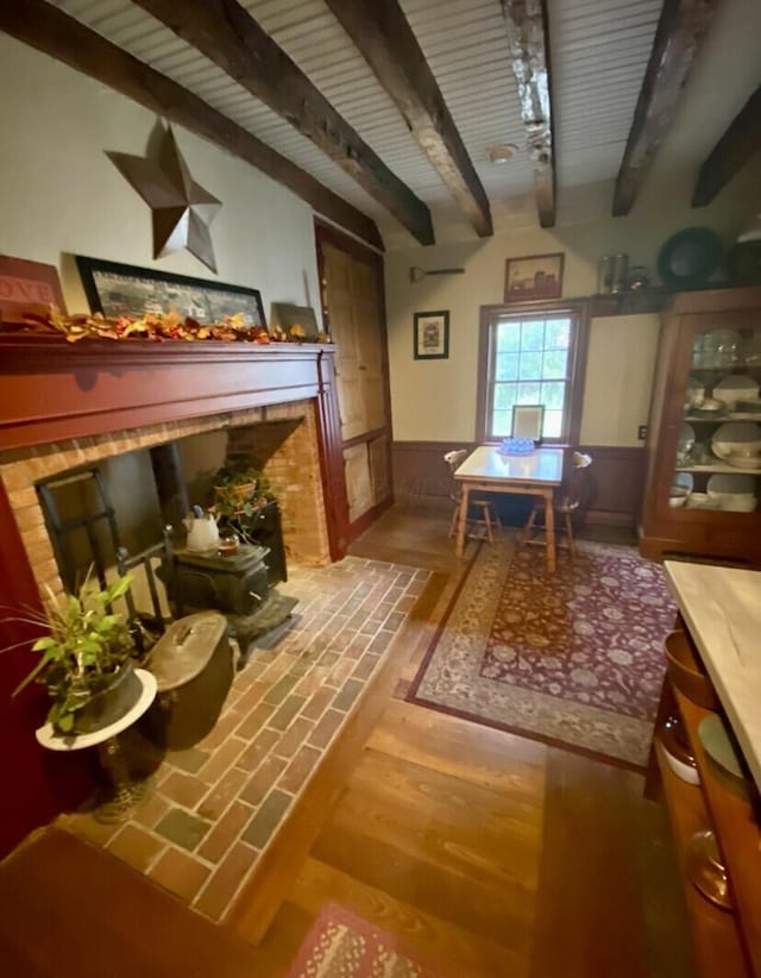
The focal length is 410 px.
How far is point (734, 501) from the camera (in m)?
3.037
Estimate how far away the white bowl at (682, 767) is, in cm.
110.4
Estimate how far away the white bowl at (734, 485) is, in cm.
305.1
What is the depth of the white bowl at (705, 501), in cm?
310.4
